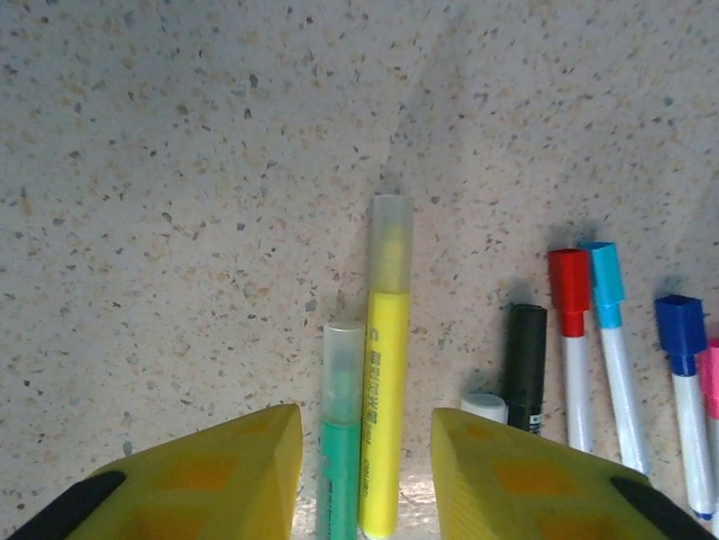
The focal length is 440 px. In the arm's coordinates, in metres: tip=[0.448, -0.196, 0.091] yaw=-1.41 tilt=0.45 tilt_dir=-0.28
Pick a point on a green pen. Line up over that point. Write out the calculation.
Green pen: pixel (339, 461)
Going straight down, the gripper lands at: (327, 347)
Error right in the image ≈ 0.004 m
Error up in the image ≈ -0.041 m
Image right, in the arm's axes = (cos(yaw), sin(yaw)) = (cos(-1.41), sin(-1.41)) = (0.160, -0.987)
Image up, in the arm's axes = (-sin(yaw), cos(yaw)) = (0.987, 0.160)
Move = error right × image right + error up × image up = 0.004 × (0.160, -0.987) + (-0.041) × (0.987, 0.160) = (-0.040, -0.011) m
Goal = tip + move = (0.448, -0.196) + (-0.040, -0.011) = (0.408, -0.207) m
Length of the move = √((-0.040)² + (-0.011)²) = 0.041 m
Lined up before moving (within 0.02 m)? 0.041 ≥ 0.02, so no
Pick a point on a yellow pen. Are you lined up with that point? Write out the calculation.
Yellow pen: pixel (384, 394)
Going straight down, the gripper lands at: (327, 347)
Error right in the image ≈ 0.021 m
Error up in the image ≈ -0.016 m
Image right, in the arm's axes = (cos(yaw), sin(yaw)) = (cos(-1.41), sin(-1.41)) = (0.160, -0.987)
Image up, in the arm's axes = (-sin(yaw), cos(yaw)) = (0.987, 0.160)
Move = error right × image right + error up × image up = 0.021 × (0.160, -0.987) + (-0.016) × (0.987, 0.160) = (-0.012, -0.023) m
Goal = tip + move = (0.448, -0.196) + (-0.012, -0.023) = (0.436, -0.219) m
Length of the move = √((-0.012)² + (-0.023)²) = 0.026 m
Lined up (within 0.02 m)? 0.026 ≥ 0.02, so no
